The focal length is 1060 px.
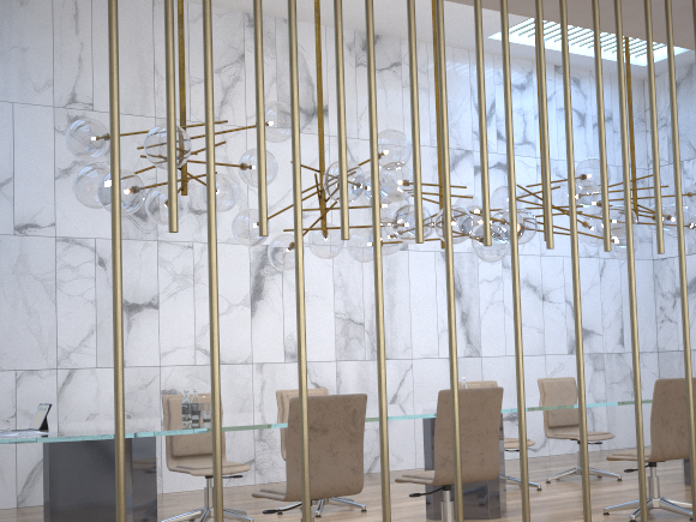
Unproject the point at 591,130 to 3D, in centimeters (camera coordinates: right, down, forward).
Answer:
(321, -173, 1395)

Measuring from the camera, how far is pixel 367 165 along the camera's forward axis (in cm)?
1212

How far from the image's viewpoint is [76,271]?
10322 mm

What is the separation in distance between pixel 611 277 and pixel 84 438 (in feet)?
31.3

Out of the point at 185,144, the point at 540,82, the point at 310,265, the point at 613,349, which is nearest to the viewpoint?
the point at 540,82

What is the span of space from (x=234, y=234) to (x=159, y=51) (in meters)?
3.82

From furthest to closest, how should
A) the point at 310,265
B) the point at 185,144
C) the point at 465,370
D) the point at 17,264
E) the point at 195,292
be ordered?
the point at 465,370
the point at 310,265
the point at 195,292
the point at 17,264
the point at 185,144

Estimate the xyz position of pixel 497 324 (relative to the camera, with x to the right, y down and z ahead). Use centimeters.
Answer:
(182, 77, 1282)

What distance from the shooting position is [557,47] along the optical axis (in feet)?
43.0

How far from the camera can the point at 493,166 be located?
13.0 meters

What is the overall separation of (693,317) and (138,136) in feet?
24.4

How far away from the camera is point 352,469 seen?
606 cm

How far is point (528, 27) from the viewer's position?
1291 centimetres

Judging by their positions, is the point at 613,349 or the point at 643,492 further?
the point at 613,349

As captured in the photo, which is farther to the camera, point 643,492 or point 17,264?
point 17,264

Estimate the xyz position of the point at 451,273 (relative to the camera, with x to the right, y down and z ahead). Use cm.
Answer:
(29, 3, 300)

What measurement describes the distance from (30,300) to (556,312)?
21.2 feet

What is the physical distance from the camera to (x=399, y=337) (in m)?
12.1

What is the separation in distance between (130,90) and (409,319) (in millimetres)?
3969

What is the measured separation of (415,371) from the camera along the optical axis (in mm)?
12151

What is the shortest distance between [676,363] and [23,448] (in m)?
8.33

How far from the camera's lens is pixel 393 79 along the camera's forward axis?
12421 millimetres

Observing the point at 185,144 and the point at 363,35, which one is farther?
the point at 363,35
